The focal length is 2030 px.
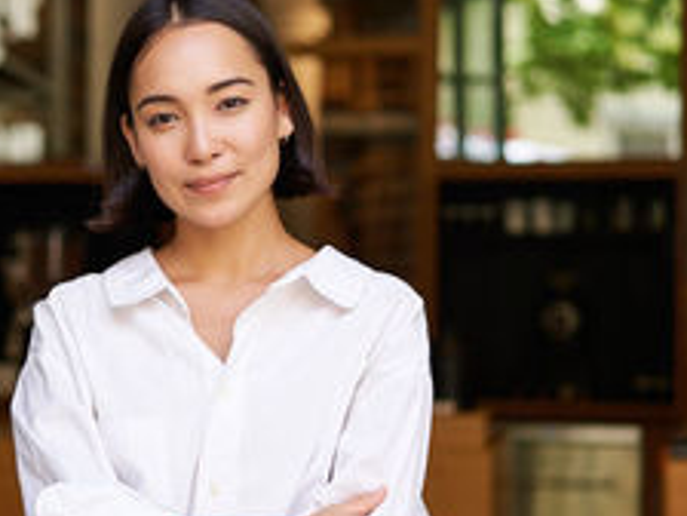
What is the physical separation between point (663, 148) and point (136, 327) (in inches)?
252

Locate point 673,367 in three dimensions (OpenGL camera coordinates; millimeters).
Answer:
(1294, -434, -8301)

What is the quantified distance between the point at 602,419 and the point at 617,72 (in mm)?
1430

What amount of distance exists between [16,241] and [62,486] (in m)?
6.24

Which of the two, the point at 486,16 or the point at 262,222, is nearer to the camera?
the point at 262,222

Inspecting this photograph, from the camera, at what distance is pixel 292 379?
2.23 metres

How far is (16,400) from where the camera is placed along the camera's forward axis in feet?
7.43

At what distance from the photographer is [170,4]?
2.26m

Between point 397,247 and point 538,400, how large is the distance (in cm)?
87

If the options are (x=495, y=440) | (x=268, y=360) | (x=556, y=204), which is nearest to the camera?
(x=268, y=360)

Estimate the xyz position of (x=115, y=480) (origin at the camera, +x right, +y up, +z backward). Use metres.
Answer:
(-0.25, -0.24, -2.18)

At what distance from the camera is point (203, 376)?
7.33 ft

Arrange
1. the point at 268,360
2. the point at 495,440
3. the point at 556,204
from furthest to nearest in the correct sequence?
the point at 556,204 → the point at 495,440 → the point at 268,360

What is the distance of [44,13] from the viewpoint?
27.6 feet

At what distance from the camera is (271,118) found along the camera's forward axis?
2263mm

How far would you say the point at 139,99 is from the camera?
2.25m

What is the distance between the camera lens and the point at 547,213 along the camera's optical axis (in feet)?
27.8

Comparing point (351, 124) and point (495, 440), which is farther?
point (351, 124)

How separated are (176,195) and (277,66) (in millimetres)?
194

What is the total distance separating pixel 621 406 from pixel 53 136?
2551 mm

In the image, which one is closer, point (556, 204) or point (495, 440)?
point (495, 440)

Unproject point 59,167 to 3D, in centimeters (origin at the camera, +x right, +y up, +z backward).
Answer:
(-117, 38, -834)

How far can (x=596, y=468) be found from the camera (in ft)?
26.8
